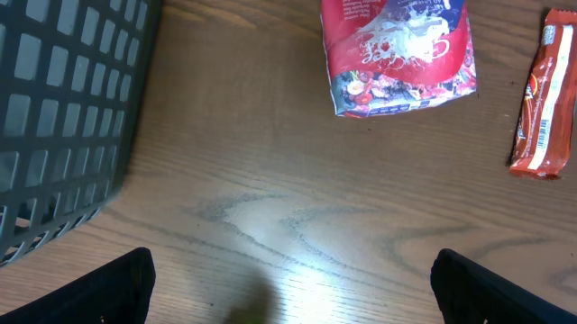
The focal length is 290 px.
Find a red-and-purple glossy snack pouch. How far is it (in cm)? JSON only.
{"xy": [399, 41], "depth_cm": 26.1}
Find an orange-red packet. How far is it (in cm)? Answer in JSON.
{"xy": [542, 149], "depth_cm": 31.1}
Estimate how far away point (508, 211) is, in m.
0.326
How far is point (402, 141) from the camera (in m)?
0.328
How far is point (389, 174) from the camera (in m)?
0.331
